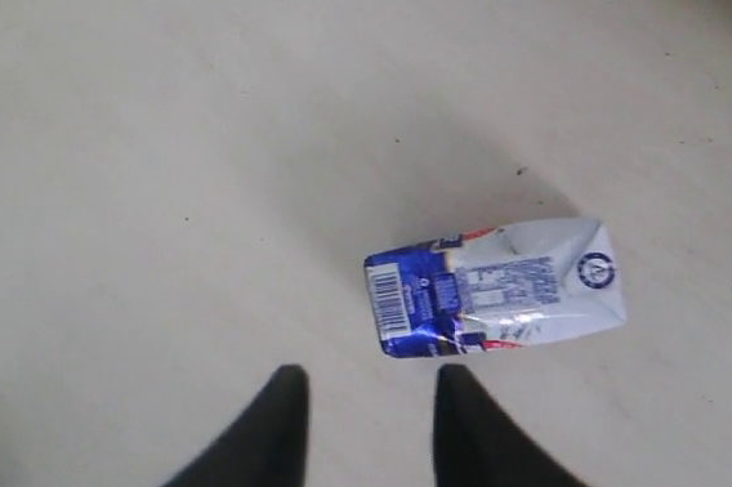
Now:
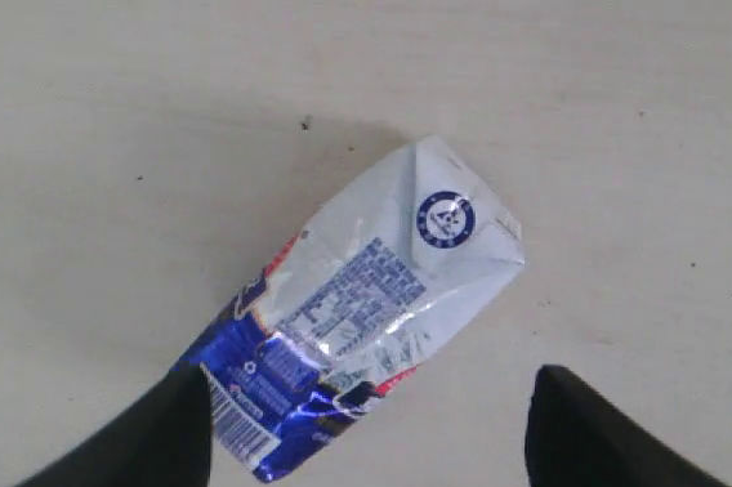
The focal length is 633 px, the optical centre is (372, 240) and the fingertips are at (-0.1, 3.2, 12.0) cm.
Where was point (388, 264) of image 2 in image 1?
[546, 274]
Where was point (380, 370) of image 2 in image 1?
[497, 332]
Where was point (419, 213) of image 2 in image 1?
[583, 258]
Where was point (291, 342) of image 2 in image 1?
[459, 283]
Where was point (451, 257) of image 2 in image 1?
[587, 293]
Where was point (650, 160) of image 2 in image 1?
[721, 321]
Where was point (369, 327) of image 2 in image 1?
[510, 303]
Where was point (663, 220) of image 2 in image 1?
[706, 362]
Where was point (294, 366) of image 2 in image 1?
[449, 297]
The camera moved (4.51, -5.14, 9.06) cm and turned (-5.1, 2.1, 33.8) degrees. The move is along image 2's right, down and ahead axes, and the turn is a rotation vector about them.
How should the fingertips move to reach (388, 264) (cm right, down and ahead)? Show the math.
In image 1: (546, 274)
Lens distortion: small
Corrected for the turn = (546, 274) rotated by (5.1, -2.1, -33.8) degrees = (497, 125)
Parallax in y = 125 - 264 = -139 px
Pixels from centre = 125 - 240 = -115 px
Depth = (focal length × move down - pixels from centre × move ahead) / parallax = (633 × (-5.14) - (-115) × 9.06) / (-139) = (-3253.62 - (-1041.9)) / (-139) = -2211.72 / (-139) = 15.9 cm
Right of the camera = (x - centre x) × depth / focal length = (388 - 372) × 15.9 / 633 = 0.4 cm
Down from the camera = (y - centre y) × depth / focal length = (264 - 240) × 15.9 / 633 = 0.6 cm
From the fingertips = (right, down, depth) - fingertips = (0.4, 0.6, 15.9) - (-0.1, 3.2, 12.0) = (0.5, -2.6, 3.9) cm
Between the fingers? no
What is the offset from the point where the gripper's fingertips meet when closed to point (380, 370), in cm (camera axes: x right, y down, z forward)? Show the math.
In image 1: (497, 332)
Lens distortion: small
Corrected for the turn = (497, 332) rotated by (5.1, -2.1, -33.8) degrees = (488, 201)
Parallax in y = 201 - 370 = -169 px
Pixels from centre = 201 - 240 = -39 px
Depth = (focal length × move down - pixels from centre × move ahead) / parallax = (633 × (-5.14) - (-39) × 9.06) / (-169) = (-3253.62 - (-353.34)) / (-169) = -2900.28 / (-169) = 17.2 cm
Right of the camera = (x - centre x) × depth / focal length = (380 - 372) × 17.2 / 633 = 0.2 cm
Down from the camera = (y - centre y) × depth / focal length = (370 - 240) × 17.2 / 633 = 3.5 cm
From the fingertips = (right, down, depth) - fingertips = (0.2, 3.5, 17.2) - (-0.1, 3.2, 12.0) = (0.3, 0.3, 5.2) cm
Between the fingers? no
